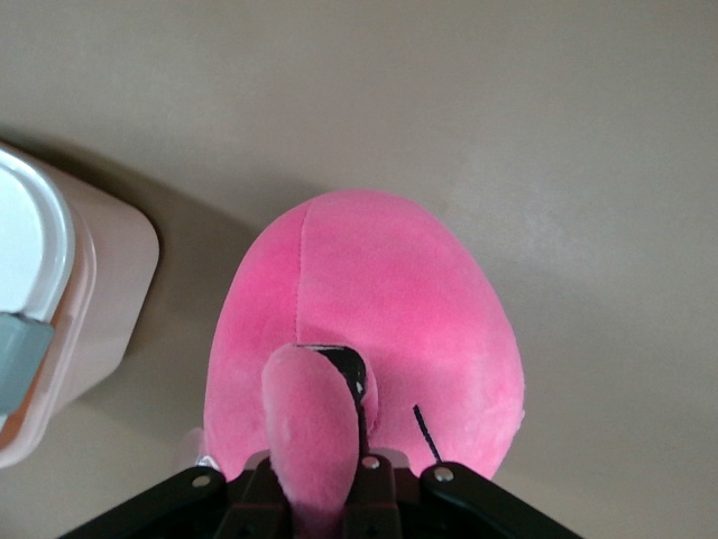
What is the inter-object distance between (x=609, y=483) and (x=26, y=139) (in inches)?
27.06

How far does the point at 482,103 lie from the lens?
39.1 cm

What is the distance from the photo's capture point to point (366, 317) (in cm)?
19.0

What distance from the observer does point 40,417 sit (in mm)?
323

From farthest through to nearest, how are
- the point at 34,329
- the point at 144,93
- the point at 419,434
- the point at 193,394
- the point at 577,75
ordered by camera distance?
the point at 193,394
the point at 144,93
the point at 577,75
the point at 34,329
the point at 419,434

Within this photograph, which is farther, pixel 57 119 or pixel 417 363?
pixel 57 119

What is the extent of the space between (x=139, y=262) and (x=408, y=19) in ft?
1.08

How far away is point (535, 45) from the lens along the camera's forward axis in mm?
378

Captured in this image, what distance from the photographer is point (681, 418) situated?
410 millimetres

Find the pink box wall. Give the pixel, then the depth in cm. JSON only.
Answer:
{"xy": [97, 303], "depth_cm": 33.6}

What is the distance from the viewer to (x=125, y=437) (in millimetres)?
483

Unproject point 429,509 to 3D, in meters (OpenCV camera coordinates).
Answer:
(0.017, 0.059, 0.106)

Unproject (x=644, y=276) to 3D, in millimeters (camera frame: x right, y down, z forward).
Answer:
(260, 5, 396)

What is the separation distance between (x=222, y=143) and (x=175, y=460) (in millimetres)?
342

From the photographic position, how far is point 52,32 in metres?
0.42

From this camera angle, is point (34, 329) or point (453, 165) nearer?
point (34, 329)

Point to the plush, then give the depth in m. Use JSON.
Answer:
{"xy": [310, 432], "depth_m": 0.115}

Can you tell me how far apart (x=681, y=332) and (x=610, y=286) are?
0.256 ft

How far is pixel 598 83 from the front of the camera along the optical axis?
14.84 inches
